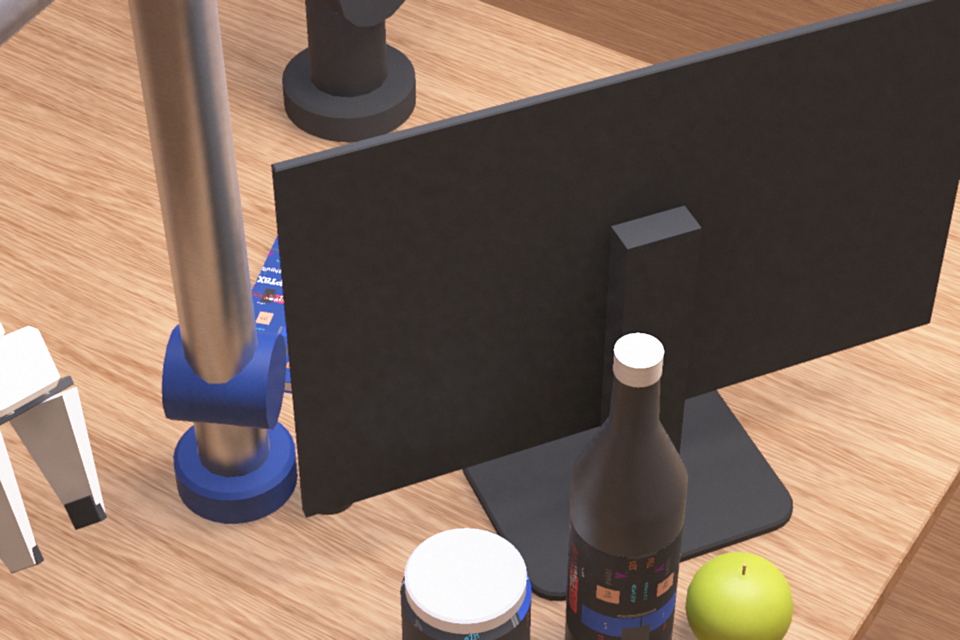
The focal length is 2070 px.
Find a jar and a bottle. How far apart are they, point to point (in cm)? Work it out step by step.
Jar: at (465, 589), depth ≈ 138.2 cm
Bottle: at (627, 511), depth ≈ 132.6 cm
Gap in the image plane ≈ 11.9 cm
Depth gap = 138.2 - 132.6 = 5.6 cm
Total distance = sqrt(gap in the image plane^2 + depth gap^2) = sqrt(11.9^2 + 5.6^2) = 13.2 cm
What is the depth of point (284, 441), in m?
1.585
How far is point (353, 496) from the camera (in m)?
1.471
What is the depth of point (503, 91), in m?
1.961
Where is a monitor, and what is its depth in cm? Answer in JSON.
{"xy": [603, 238], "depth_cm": 140.0}
